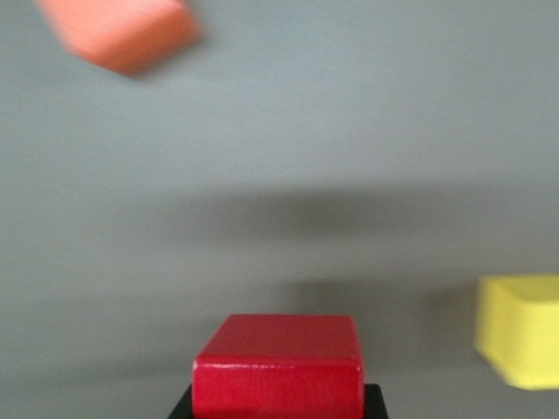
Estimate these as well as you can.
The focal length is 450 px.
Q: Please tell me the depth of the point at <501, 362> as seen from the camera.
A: Roughly 24.6 cm.
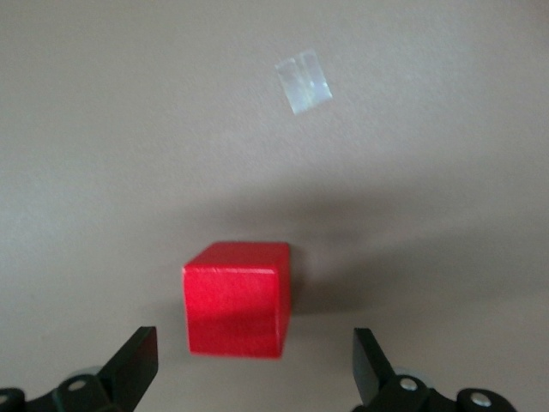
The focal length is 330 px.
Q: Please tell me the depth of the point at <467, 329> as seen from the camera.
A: Roughly 19.9 cm.
